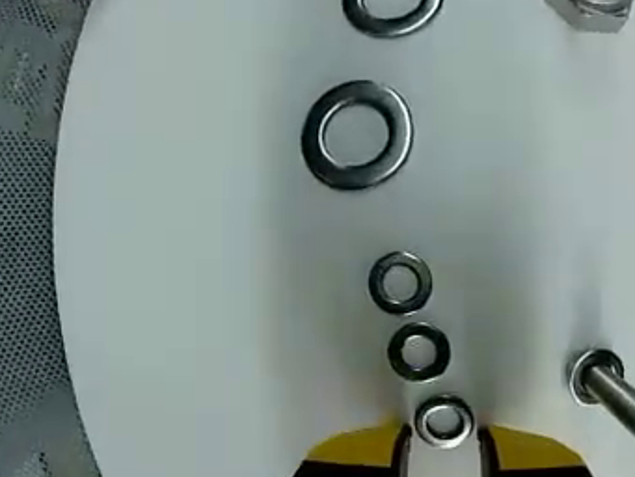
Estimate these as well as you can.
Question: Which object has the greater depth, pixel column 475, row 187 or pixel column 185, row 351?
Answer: pixel column 185, row 351

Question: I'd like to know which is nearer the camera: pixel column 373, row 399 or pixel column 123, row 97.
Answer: pixel column 373, row 399

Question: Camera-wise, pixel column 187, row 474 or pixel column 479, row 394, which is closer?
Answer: pixel column 479, row 394

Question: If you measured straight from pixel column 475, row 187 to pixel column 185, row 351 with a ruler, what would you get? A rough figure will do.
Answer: approximately 12 cm

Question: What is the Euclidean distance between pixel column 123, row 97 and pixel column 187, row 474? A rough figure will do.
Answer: approximately 16 cm

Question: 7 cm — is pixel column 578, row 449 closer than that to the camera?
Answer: nope

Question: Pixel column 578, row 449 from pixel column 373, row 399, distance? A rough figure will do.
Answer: approximately 7 cm

